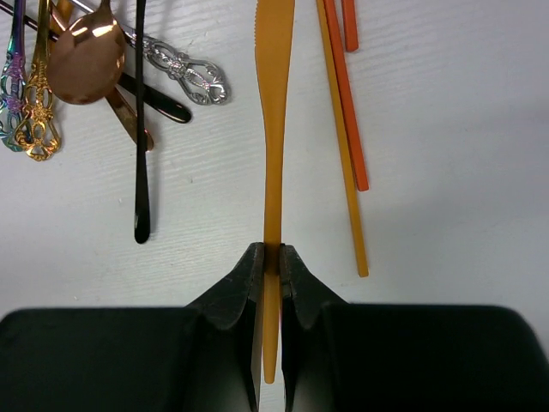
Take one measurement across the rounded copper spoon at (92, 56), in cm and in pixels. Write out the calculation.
Physical size ≈ 5.4 cm
Endpoints: (51, 89), (123, 33)
Size in the image = √((123 − 51)² + (89 − 33)²) = 91 px
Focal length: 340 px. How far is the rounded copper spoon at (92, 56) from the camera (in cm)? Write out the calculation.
Depth = focal length × physical size ÷ size in the image = 340 × 5.4 ÷ 91 = 20.2 cm
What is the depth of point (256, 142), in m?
0.22
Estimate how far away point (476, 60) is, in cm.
19.3
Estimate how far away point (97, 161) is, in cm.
22.6
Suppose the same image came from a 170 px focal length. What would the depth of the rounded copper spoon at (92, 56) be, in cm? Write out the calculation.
Depth = focal length × physical size ÷ size in the image = 170 × 5.4 ÷ 91 = 10.1 cm
